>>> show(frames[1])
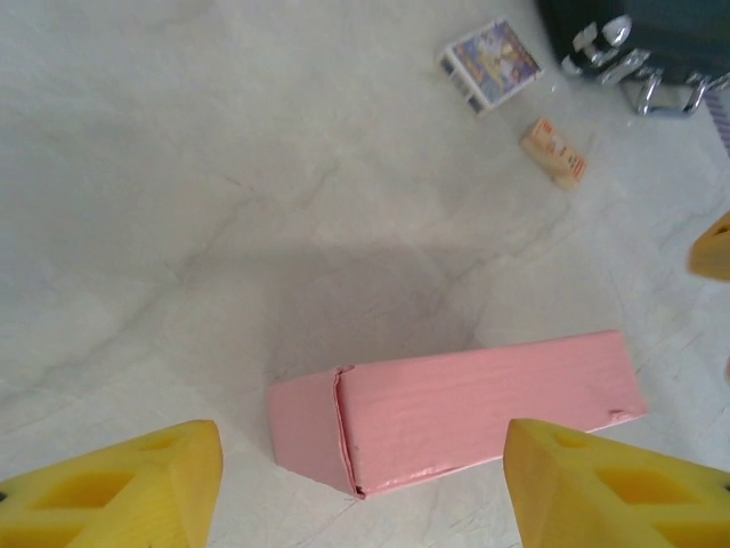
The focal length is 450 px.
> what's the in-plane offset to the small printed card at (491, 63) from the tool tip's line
10.7 cm to the right and 6.9 cm up
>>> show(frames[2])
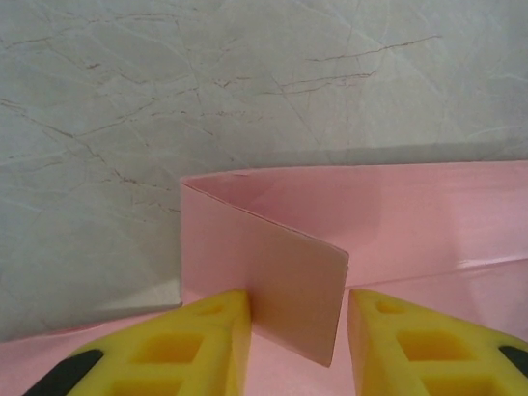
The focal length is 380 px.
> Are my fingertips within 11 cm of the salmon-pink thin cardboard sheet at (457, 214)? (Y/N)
Y
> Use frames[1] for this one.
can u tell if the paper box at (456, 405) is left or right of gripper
right
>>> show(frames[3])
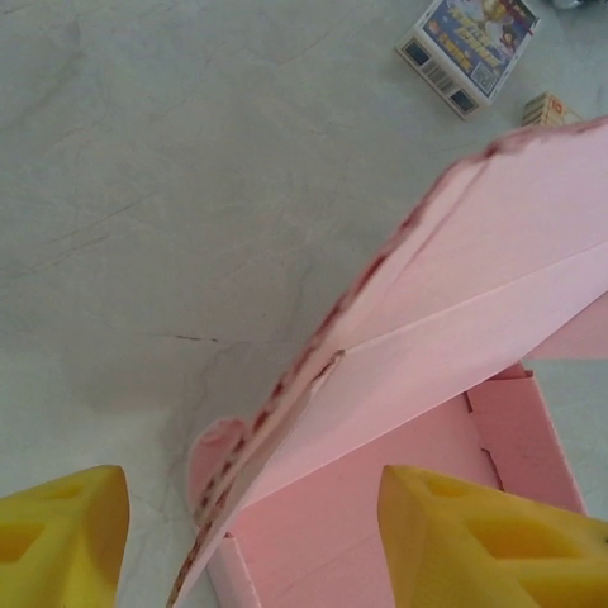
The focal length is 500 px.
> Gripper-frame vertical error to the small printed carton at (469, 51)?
7.9 cm up
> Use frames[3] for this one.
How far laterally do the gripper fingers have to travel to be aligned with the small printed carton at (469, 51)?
12.1 cm to the right
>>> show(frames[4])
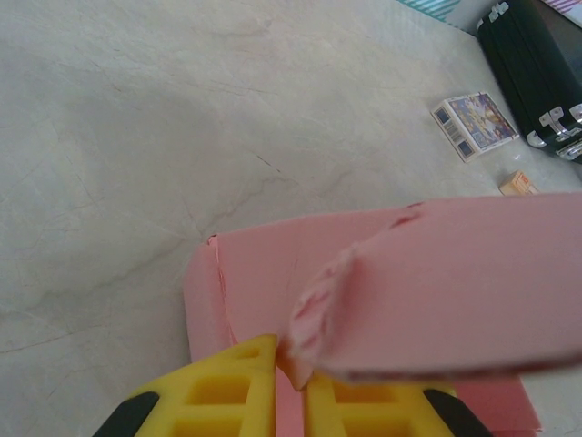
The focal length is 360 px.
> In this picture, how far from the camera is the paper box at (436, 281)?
approx. 6.3 cm
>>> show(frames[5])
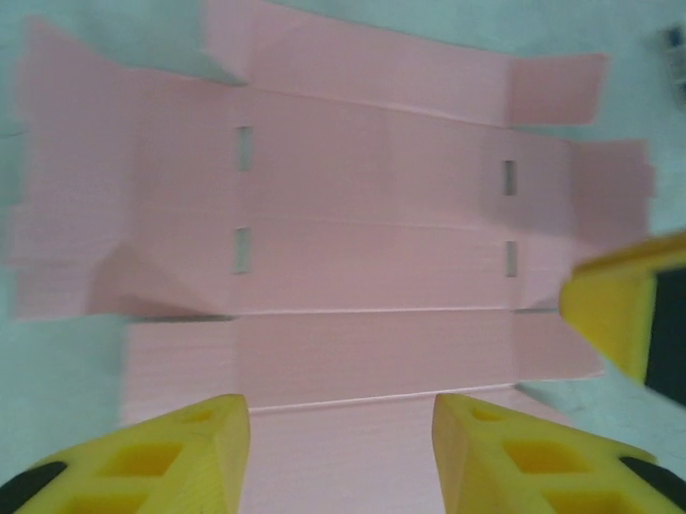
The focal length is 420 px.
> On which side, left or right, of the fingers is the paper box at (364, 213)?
right
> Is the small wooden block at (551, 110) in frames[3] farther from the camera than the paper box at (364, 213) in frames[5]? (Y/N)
Y
